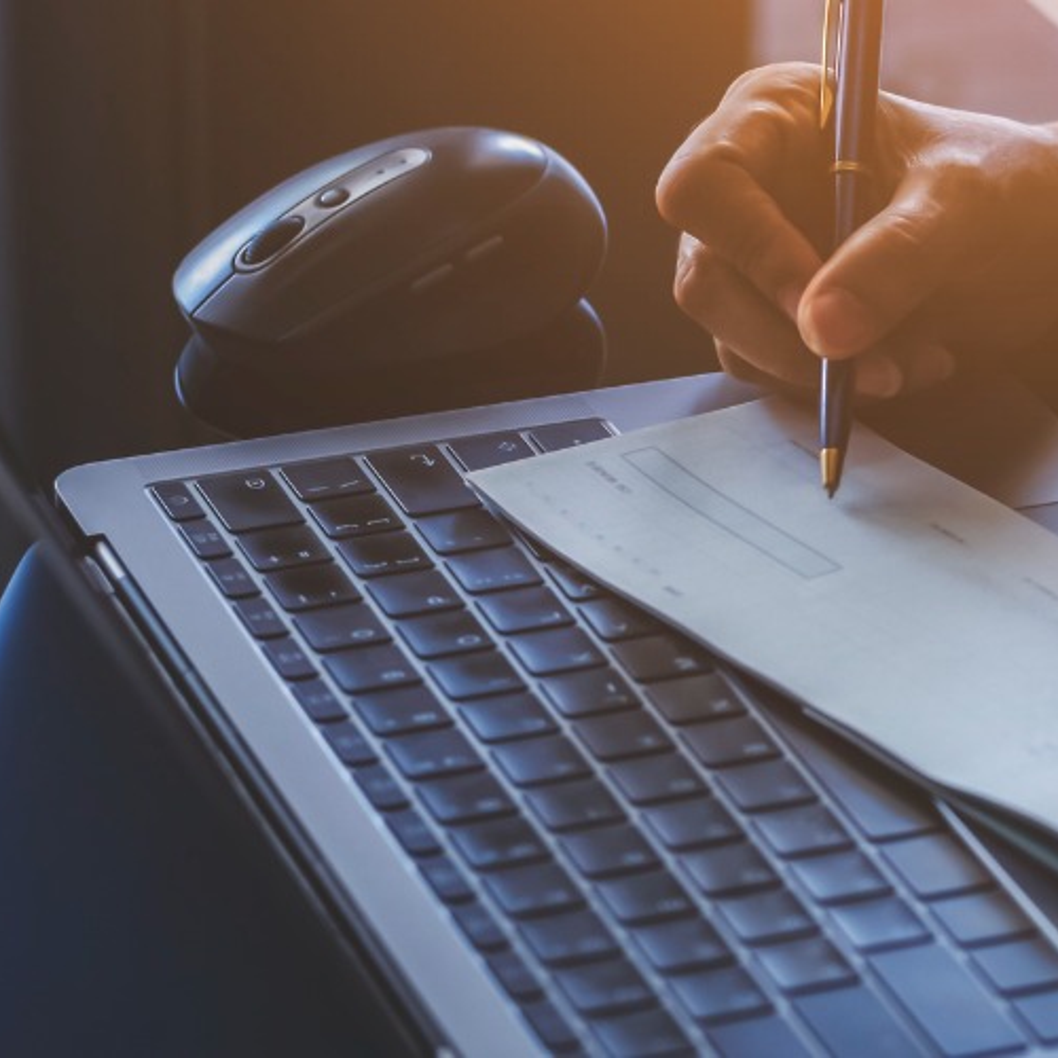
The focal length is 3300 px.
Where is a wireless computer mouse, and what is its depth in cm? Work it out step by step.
Location: (394, 284)
Endpoints: (191, 341), (604, 229)
Span in pixels = sqrt((604 - 191)**2 + (341 - 229)**2) = 428 px
Actual span ~ 9.5 cm
Depth = focal length * actual span / span in pixels = 3300 * 9.5 / 428 = 73.2 cm
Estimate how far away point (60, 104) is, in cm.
88.5
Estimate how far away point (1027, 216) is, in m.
0.781
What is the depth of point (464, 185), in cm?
73.6
